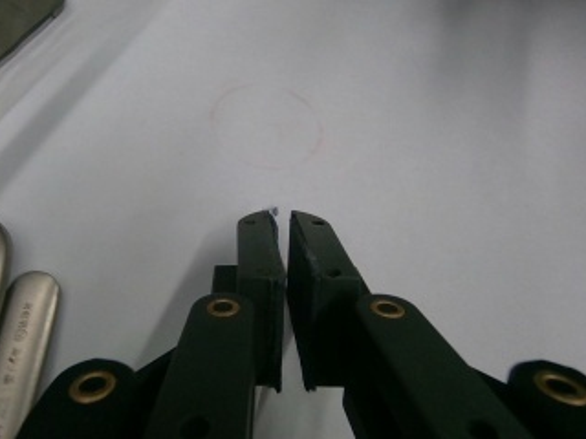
will need to grip the faint red circle, how wide is it
I need it in centimetres. Answer in a sentence.
Answer:
My estimate is 4cm.
